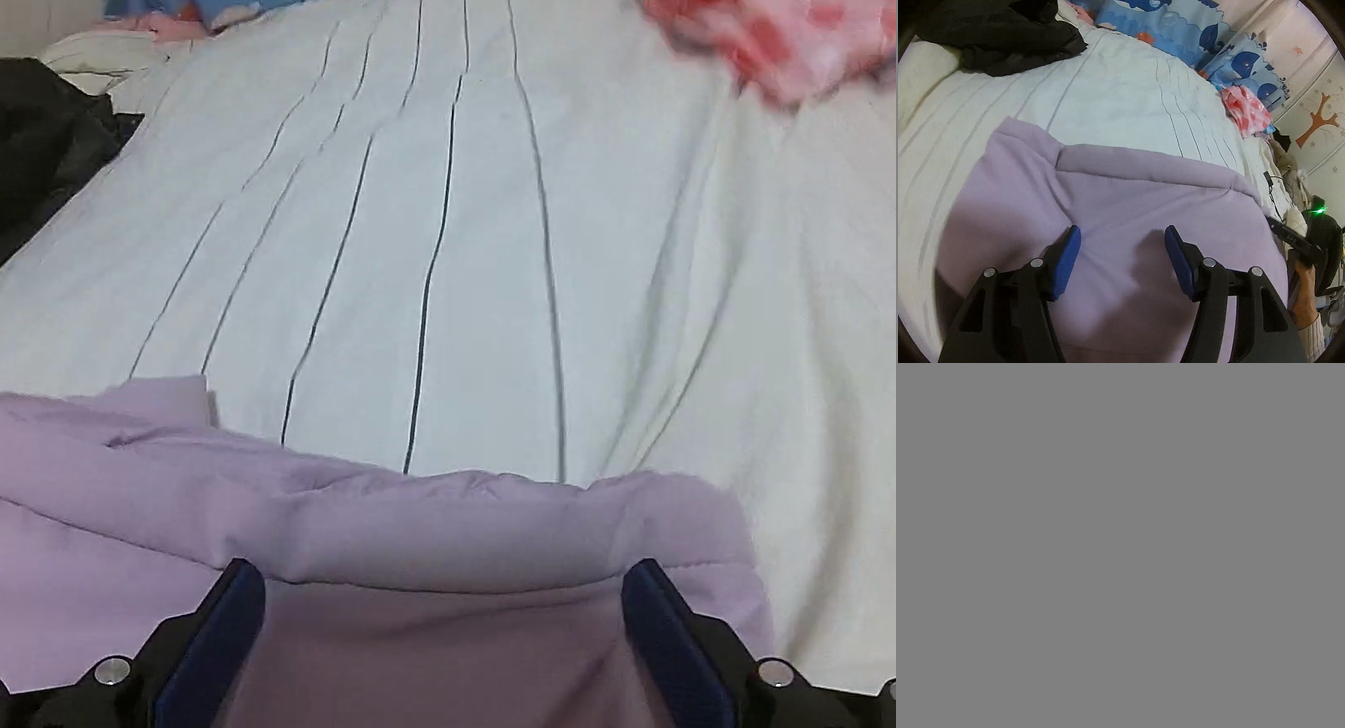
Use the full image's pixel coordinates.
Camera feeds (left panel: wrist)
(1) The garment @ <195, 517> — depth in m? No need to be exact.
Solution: The camera is separated from the garment @ <195, 517> by 0.14 metres.
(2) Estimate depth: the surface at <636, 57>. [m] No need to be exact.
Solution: The distance from the camera to the surface at <636, 57> is 0.40 metres.
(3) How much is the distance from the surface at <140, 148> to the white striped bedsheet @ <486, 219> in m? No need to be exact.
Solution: The vector from the surface at <140, 148> to the white striped bedsheet @ <486, 219> has a length of 0.44 metres.
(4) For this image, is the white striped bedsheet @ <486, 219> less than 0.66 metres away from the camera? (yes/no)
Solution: Yes
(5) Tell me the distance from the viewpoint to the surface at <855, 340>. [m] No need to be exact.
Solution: The surface at <855, 340> appears at a camera distance of 0.18 metres.
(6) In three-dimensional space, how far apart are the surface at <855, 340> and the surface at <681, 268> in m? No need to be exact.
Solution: Straight-line distance, the surface at <855, 340> to the surface at <681, 268>: 0.09 metres.
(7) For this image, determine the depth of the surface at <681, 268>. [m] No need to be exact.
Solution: The camera's distance to the surface at <681, 268> comes out to 0.23 metres.
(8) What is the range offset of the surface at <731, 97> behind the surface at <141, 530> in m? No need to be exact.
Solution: The difference in camera distance, the surface at <731, 97> minus the surface at <141, 530>, is 0.21 metres.
